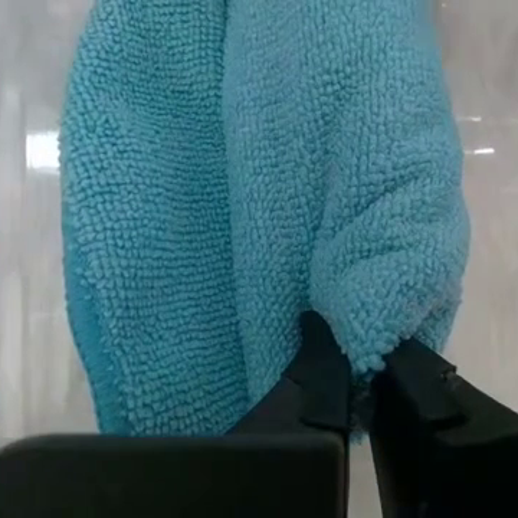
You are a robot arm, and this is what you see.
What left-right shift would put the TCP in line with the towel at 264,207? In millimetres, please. Just about 21 millimetres left.
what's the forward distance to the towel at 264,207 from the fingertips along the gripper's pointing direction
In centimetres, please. It's 1.9 centimetres.
